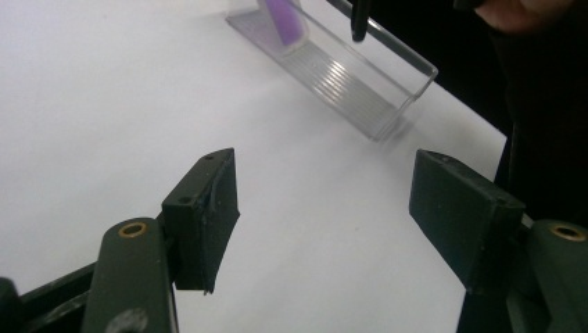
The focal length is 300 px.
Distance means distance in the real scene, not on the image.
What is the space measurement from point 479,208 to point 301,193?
0.20 m

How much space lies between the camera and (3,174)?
0.19 metres

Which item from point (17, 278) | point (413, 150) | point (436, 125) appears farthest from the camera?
point (436, 125)

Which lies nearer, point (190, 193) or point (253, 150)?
point (190, 193)

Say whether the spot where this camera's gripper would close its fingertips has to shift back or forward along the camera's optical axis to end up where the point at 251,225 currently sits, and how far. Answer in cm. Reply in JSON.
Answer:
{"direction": "forward", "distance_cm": 12.4}

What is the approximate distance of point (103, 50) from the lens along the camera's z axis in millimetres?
283

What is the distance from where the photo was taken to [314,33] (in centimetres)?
44.4

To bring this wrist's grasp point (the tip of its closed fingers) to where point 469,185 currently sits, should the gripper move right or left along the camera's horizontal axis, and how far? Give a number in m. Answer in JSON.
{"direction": "right", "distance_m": 0.038}

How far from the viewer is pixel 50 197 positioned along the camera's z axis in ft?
0.64

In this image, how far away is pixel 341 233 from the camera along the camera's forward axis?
26.3 cm

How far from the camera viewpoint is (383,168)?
1.095 feet

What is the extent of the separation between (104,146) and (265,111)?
150mm

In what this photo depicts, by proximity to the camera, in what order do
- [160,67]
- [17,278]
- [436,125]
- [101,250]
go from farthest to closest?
[436,125]
[160,67]
[17,278]
[101,250]

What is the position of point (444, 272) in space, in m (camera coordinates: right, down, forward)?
(0.141, 0.100, 0.281)

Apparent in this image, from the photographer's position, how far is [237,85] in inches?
12.77

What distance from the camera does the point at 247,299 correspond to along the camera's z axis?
0.20 meters

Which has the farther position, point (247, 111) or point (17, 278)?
point (247, 111)

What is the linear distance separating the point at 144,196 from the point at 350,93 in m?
0.28

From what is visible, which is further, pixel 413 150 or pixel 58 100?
pixel 413 150

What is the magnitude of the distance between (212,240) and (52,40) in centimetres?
30.1

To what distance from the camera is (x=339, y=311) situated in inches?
8.75

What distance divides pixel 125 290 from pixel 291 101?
0.30 m

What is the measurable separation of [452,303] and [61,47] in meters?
0.42

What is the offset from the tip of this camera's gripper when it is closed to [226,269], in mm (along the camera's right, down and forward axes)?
(-57, 70, 98)

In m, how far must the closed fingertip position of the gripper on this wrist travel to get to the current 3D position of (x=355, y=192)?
0.19

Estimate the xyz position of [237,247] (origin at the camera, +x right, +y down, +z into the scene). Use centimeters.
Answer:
(-4.2, 6.0, 22.2)

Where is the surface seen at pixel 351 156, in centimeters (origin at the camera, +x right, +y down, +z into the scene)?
(6.2, -1.2, 32.6)
